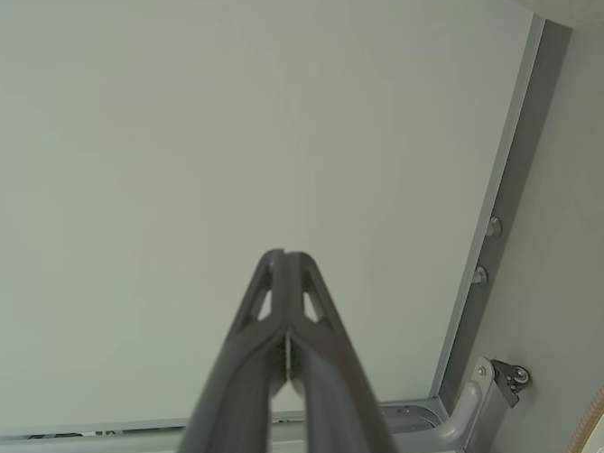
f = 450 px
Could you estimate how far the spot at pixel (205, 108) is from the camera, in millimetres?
Estimated at 601 mm.
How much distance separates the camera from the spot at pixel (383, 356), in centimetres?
88.1 cm or so.
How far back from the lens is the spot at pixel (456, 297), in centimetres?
I'd estimate 83.0 cm.
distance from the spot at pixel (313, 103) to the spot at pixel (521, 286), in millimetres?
The distance is about 473 mm.
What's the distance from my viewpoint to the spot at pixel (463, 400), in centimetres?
About 79.4 cm from the camera.
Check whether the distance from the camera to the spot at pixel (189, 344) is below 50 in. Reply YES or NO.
YES
